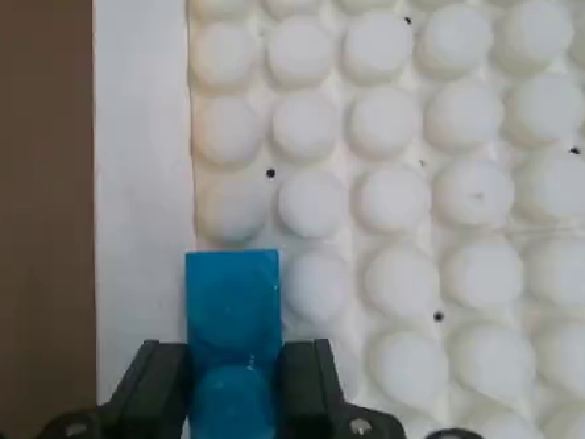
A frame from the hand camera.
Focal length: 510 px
Point (369, 230) appears at a camera distance of 19.9 cm.
In camera coordinates, point (239, 272) has a depth of 15.2 cm.
The camera sees point (48, 382) at a depth of 21.1 cm.
The camera sees point (225, 376) at a depth of 14.0 cm.
From the lens, point (216, 82) is about 20.1 cm away.
